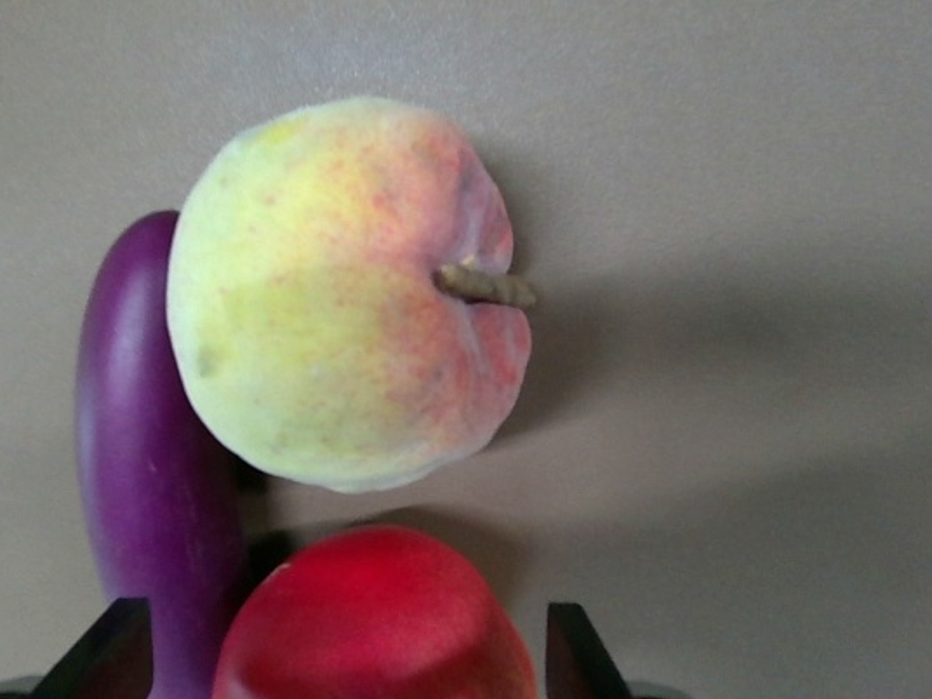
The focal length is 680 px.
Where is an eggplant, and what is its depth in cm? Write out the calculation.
Position in the image: (148, 477)
Edges: (88, 521), (234, 490)
Apparent size = sqrt((234 - 88)**2 + (521 - 490)**2) = 149 px
Physical size ~ 3.7 cm
Distance from the camera = focal length * physical size / apparent size = 680 * 3.7 / 149 = 16.9 cm
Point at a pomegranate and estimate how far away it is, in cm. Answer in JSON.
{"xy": [379, 658], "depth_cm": 13.5}
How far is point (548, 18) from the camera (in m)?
0.16
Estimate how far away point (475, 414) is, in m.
0.13
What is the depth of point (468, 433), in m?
0.13
